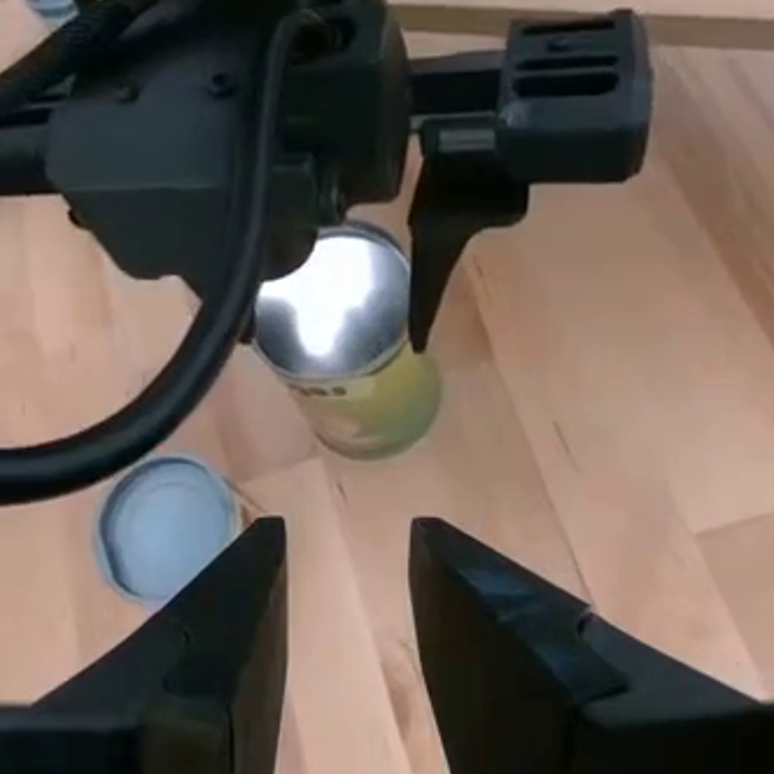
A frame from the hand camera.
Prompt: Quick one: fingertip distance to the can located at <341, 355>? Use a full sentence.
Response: Measured from the fingertips, the can located at <341, 355> is 16.4cm away.

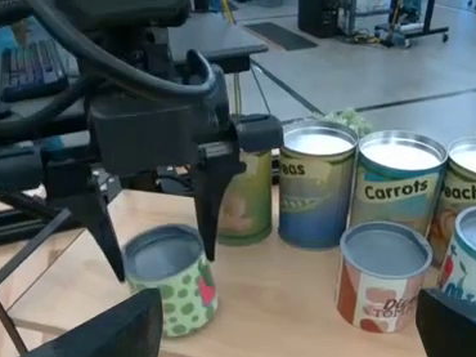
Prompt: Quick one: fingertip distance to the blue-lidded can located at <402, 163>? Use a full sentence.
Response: Measured from the fingertips, the blue-lidded can located at <402, 163> is 24.0cm away.

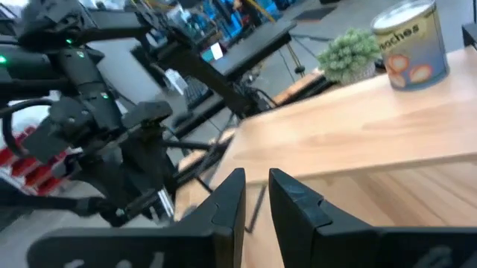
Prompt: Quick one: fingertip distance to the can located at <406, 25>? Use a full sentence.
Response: Measured from the fingertips, the can located at <406, 25> is 29.2cm away.

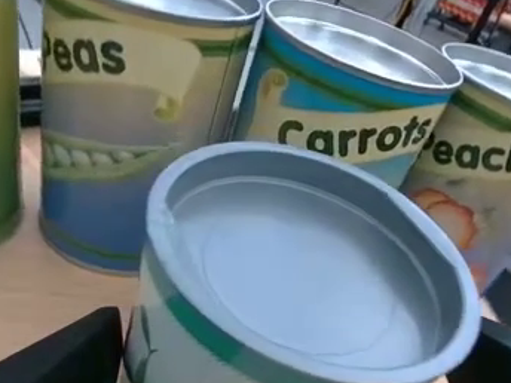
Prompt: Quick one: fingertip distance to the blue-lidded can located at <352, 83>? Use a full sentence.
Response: Measured from the fingertips, the blue-lidded can located at <352, 83> is 7.0cm away.

